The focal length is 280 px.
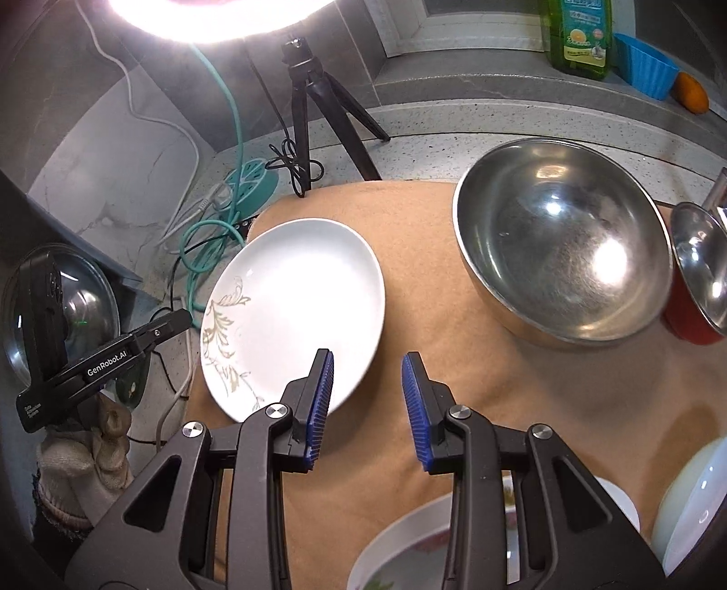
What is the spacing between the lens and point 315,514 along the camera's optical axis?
156mm

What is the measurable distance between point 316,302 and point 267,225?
0.123 metres

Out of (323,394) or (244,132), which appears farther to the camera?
(244,132)

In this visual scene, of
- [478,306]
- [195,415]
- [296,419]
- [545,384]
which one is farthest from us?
[195,415]

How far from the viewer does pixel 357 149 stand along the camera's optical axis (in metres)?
0.247

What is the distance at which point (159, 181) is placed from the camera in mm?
365

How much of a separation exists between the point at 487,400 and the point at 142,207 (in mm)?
518

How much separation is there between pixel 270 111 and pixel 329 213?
246mm

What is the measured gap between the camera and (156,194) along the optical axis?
1.198 feet

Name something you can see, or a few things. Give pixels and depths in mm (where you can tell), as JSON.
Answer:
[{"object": "green soap bottle", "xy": [577, 32]}, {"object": "black tripod", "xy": [329, 107], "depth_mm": 220}, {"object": "tan cloth", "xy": [496, 381], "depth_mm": 159}, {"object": "large steel bowl", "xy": [564, 236], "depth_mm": 153}, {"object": "red bowl", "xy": [700, 290]}, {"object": "pale bowl", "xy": [690, 513]}]

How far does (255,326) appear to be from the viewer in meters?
0.241

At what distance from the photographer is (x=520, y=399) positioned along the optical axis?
147 millimetres

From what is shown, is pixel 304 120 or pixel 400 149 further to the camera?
pixel 400 149

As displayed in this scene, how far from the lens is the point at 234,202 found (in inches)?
14.14

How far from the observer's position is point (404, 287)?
21.2 cm

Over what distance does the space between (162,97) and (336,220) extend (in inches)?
16.92

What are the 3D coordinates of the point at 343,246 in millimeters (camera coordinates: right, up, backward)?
(-14, 32, -221)

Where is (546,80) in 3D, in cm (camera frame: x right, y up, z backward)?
(21.5, 24.2, -20.5)
